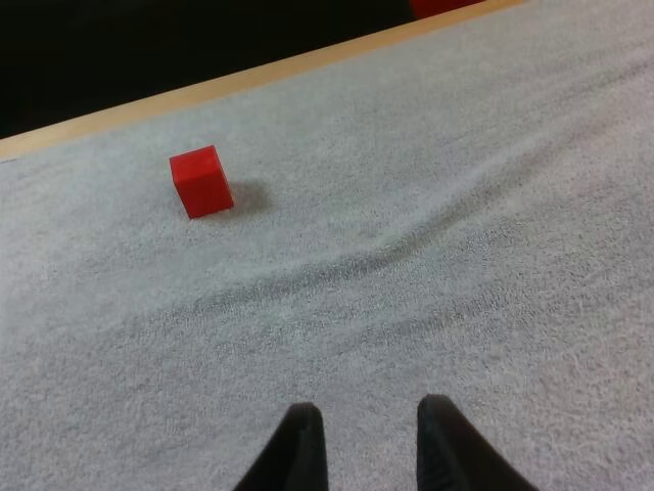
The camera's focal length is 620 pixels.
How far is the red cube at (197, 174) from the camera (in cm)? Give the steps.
Actual size ≈ 5.2 cm
Edges: (191, 151), (209, 213)
Apparent size = √((209 - 191)² + (213 - 151)²) = 65 px
Distance = focal length · actual size / apparent size = 620 · 5.2 / 65 = 49.6 cm
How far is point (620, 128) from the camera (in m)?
0.52
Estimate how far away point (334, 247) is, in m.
0.47
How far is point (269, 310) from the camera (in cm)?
42.9
